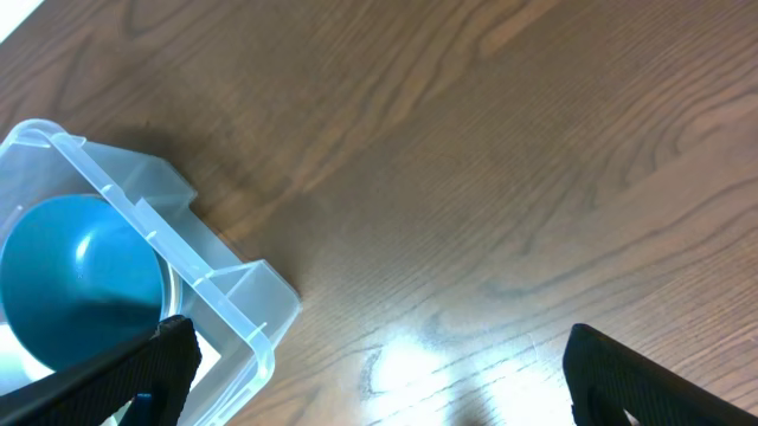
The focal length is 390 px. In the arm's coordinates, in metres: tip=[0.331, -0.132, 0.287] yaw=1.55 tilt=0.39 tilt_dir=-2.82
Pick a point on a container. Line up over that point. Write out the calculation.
Container: pixel (238, 301)
Spot straight below the gripper: (417, 229)
Gap right in the picture ≈ -0.144 m
Gap up in the picture ≈ -0.054 m
Picture right, in the arm's axes = (cos(yaw), sin(yaw)) = (cos(1.55), sin(1.55)) = (0.021, 1.000)
Picture up, in the arm's axes = (-sin(yaw), cos(yaw)) = (-1.000, 0.021)
Move = gap right × picture right + gap up × picture up = -0.144 × (0.021, 1.000) + (-0.054) × (-1.000, 0.021) = (0.051, -0.145) m
Goal = tip + move = (0.331, -0.132) + (0.051, -0.145) = (0.382, -0.277) m
Distance to move = √(0.051² + (-0.145)²) = 0.154 m
Lined up already (within 0.02 m)? 0.154 ≥ 0.02, so no
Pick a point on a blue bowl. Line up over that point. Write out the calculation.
Blue bowl: pixel (79, 266)
Spot straight below the gripper: (417, 229)
Gap right in the picture ≈ -0.355 m
Gap up in the picture ≈ -0.044 m
Picture right, in the arm's axes = (cos(yaw), sin(yaw)) = (cos(1.55), sin(1.55)) = (0.021, 1.000)
Picture up, in the arm's axes = (-sin(yaw), cos(yaw)) = (-1.000, 0.021)
Move = gap right × picture right + gap up × picture up = -0.355 × (0.021, 1.000) + (-0.044) × (-1.000, 0.021) = (0.037, -0.356) m
Goal = tip + move = (0.331, -0.132) + (0.037, -0.356) = (0.368, -0.488) m
Distance to move = √(0.037² + (-0.356)²) = 0.358 m
Lined up already (within 0.02 m)? 0.358 ≥ 0.02, so no
